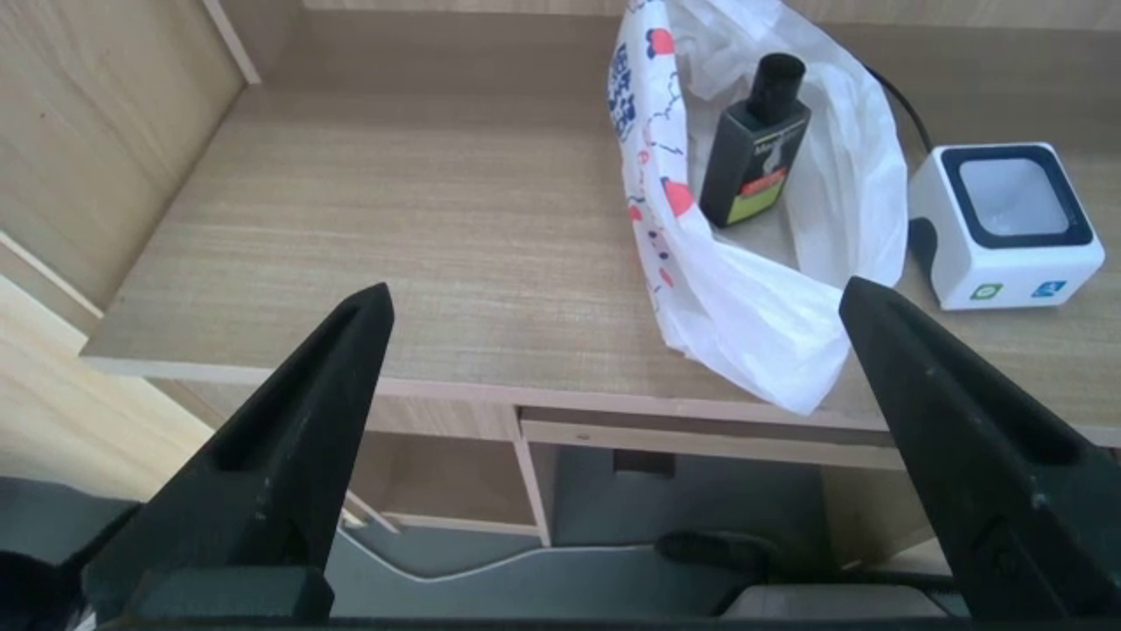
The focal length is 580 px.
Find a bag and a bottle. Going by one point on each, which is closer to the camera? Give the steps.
Bag: at (745, 309), depth ≈ 30.0 cm
Bottle: at (764, 121), depth ≈ 36.7 cm
Compare the depths: 30.0 < 36.7
Closer to the camera: bag
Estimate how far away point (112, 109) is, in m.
0.42
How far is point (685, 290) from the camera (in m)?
0.35
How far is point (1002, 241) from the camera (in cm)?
36.4
